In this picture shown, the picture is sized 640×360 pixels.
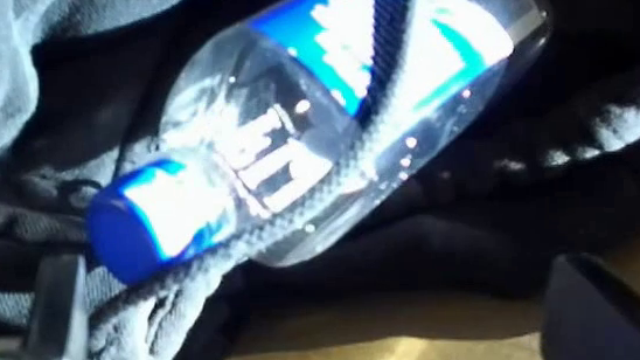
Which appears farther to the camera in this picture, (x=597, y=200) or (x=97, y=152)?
(x=597, y=200)

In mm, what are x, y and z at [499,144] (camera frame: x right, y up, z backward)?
(54, 11, -283)

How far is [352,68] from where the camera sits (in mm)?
246

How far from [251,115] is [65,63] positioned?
6.1 centimetres

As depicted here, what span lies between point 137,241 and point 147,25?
0.267 feet

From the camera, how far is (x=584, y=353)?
0.514 ft

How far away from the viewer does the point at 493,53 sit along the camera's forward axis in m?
0.274

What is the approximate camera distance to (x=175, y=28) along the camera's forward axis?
0.851ft

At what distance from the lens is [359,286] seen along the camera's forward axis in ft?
1.033

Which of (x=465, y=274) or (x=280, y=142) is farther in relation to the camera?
(x=465, y=274)

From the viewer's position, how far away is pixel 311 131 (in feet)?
0.789

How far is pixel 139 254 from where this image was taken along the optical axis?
0.205m

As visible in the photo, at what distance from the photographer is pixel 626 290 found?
6.06 inches

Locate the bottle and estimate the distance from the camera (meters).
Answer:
(256, 106), 0.240 meters

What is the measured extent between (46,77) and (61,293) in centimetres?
13.3

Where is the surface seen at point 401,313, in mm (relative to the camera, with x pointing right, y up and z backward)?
(26, -45, -298)

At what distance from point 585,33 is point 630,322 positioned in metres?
0.165

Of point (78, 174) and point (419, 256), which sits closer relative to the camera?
point (78, 174)
